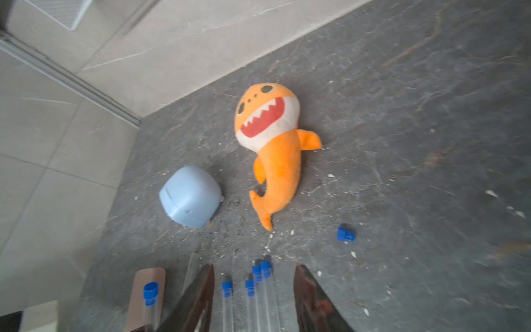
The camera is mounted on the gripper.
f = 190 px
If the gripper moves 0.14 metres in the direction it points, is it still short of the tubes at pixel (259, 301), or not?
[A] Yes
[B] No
B

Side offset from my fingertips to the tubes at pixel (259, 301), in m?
0.004 metres right.

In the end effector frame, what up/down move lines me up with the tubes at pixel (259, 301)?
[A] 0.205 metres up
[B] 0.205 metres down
B

